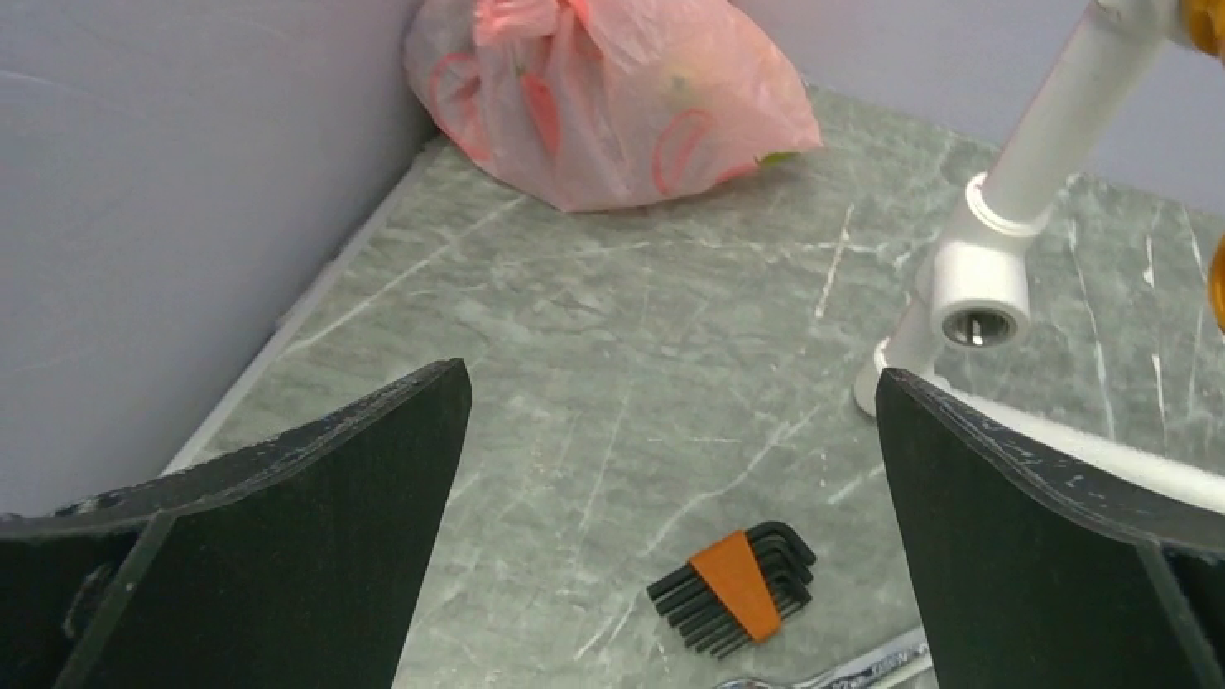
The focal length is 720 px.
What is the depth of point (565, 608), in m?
0.34
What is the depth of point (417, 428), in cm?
12.4
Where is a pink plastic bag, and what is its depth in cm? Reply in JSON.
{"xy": [606, 85], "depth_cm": 41.3}
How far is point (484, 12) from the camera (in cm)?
38.7
